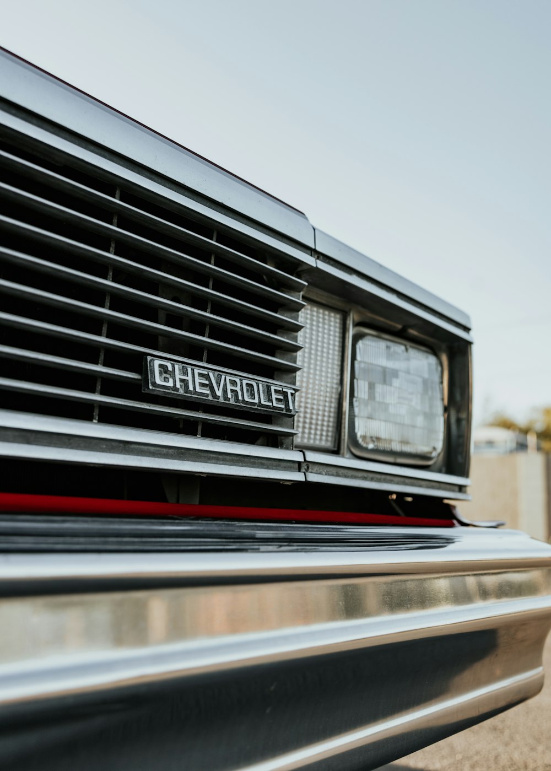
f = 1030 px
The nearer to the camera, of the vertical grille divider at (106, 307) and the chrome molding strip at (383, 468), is the vertical grille divider.
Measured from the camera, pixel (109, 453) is 873 mm away.
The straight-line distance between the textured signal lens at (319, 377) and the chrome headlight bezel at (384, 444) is 130 mm.
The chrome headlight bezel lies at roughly 1197 mm from the camera.
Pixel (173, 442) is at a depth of 915 mm.
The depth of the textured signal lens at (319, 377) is 1130 mm.
